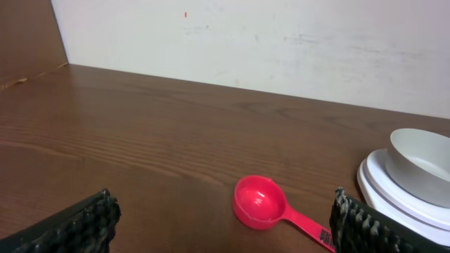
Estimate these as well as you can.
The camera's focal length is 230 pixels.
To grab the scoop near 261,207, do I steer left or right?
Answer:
The answer is right.
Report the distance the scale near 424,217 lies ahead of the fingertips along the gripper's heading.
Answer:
12.1 cm more.
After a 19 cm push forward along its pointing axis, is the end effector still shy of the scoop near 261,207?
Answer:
No
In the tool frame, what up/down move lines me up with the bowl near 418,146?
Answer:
You'd move 10.4 cm down.
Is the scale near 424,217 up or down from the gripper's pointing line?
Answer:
It's down in the gripper's frame.
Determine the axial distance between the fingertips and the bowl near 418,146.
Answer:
Looks like 22.1 cm.
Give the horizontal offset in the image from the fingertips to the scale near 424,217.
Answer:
About 23.2 cm right.
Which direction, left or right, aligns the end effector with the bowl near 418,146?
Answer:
Right, no doubt.
